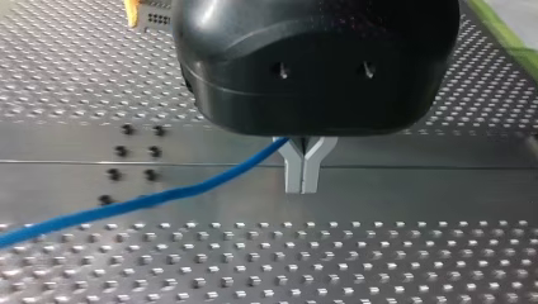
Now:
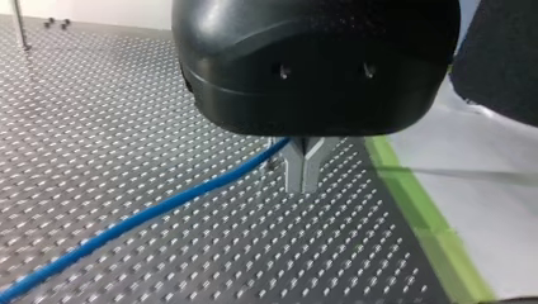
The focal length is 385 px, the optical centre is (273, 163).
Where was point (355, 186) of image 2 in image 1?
[491, 61]
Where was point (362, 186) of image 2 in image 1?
[495, 62]
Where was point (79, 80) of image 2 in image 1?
out of view
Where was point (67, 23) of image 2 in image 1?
out of view
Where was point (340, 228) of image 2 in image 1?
[486, 89]
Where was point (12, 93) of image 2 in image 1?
out of view
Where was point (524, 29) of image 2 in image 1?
out of view
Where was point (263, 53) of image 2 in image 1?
on the gripper
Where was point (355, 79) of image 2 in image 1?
on the gripper
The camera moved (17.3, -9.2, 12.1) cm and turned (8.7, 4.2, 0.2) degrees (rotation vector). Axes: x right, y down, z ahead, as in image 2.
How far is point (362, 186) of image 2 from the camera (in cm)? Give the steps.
In image 1: (495, 62)
Lens distortion: small
With the camera's turn undone = (495, 62) rotated by (-8.7, -4.2, -0.2) degrees = (453, 124)
Shift in x = 453 - 362 = 91 px
Pixels from centre = 453 - 273 = 180 px
Depth = (focal length × move right - pixels from centre × move ahead) / shift = (385 × 17.3 - 180 × 12.1) / 91 = (6660.5 - 2178) / 91 = 4482.5 / 91 = 49.3 cm
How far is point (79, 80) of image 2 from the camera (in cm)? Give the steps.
In image 1: out of view, so can't triangulate
Depth by eye ≈ 59.4 cm
